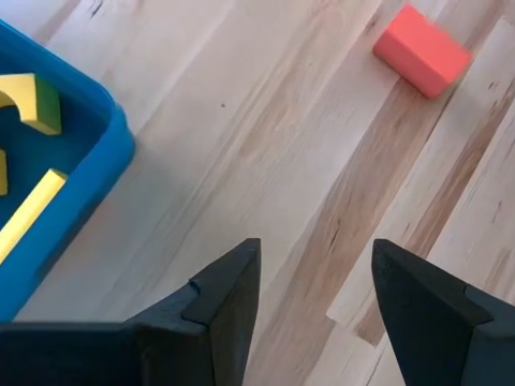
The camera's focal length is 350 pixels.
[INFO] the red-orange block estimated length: 0.059m
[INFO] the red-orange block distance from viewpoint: 0.242m
